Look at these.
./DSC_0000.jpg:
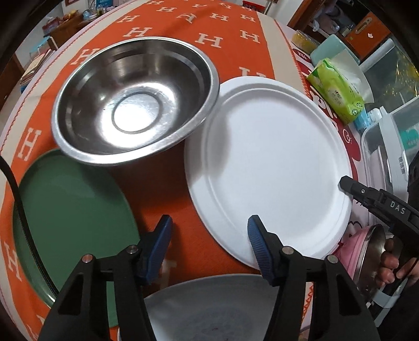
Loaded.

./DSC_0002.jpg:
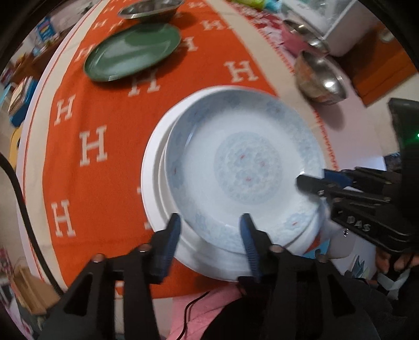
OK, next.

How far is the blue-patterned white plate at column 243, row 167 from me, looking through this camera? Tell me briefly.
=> Around 17.6 cm.
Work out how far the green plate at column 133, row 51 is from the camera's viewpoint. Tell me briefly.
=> I'd estimate 19.5 cm.
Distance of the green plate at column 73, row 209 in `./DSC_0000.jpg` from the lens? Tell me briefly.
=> Close to 11.2 cm.
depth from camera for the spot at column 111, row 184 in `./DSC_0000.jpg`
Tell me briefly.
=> The camera is 12.3 cm from the spot at column 111, row 184 in `./DSC_0000.jpg`.
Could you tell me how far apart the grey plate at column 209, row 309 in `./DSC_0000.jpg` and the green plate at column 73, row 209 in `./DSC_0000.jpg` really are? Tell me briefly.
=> Around 16.0 cm.
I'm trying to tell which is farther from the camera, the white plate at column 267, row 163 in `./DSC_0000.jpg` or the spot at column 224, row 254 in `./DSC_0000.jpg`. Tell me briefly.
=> My answer is the white plate at column 267, row 163 in `./DSC_0000.jpg`.
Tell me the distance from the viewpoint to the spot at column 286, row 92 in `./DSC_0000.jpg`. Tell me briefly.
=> The depth is 17.9 cm.
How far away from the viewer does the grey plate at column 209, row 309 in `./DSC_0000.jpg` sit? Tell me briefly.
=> Somewhere near 11.3 cm.
